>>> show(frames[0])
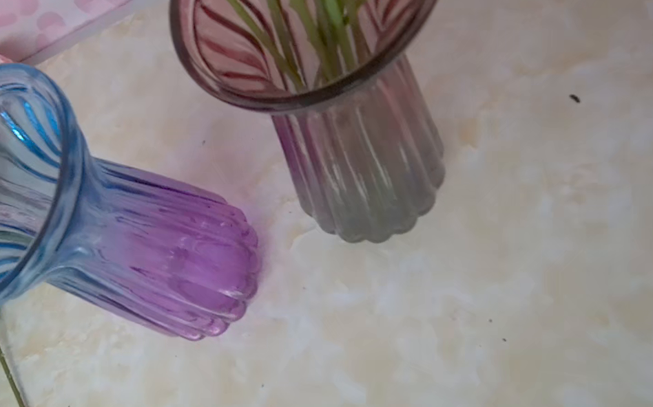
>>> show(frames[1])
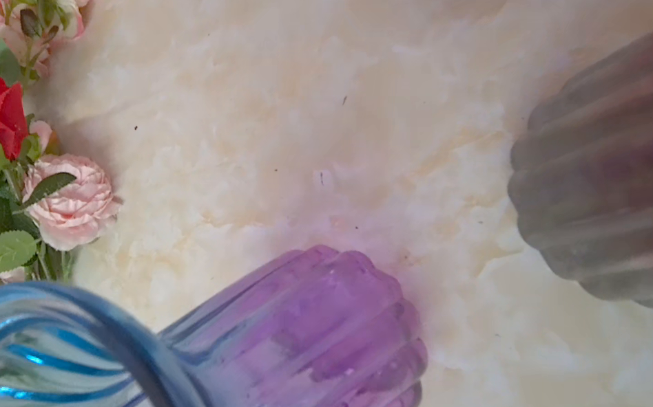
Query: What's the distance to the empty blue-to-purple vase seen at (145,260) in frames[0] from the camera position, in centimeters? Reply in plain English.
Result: 22.5 centimeters, roughly.
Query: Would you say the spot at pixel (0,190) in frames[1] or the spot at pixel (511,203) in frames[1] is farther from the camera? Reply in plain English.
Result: The spot at pixel (0,190) in frames[1] lies farther out.
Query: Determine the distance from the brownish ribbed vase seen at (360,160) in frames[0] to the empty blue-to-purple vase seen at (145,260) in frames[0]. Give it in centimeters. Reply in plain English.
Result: Looks like 12.0 centimeters.
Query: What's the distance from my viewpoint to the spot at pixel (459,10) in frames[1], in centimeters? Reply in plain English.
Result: About 28.7 centimeters from the camera.
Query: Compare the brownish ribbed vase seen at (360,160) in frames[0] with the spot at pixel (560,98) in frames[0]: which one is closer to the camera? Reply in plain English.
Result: The brownish ribbed vase seen at (360,160) in frames[0] sits closer.
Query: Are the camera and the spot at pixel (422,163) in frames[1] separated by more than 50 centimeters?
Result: no
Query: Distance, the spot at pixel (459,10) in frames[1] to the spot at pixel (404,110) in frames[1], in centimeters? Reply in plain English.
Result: I'd say 6.0 centimeters.
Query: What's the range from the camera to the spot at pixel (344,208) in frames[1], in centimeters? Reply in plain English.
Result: About 29.5 centimeters.
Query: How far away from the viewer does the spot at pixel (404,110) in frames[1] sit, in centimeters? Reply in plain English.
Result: Depth: 29.0 centimeters.
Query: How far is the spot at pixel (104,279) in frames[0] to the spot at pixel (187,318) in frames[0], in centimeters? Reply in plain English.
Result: Around 8.9 centimeters.
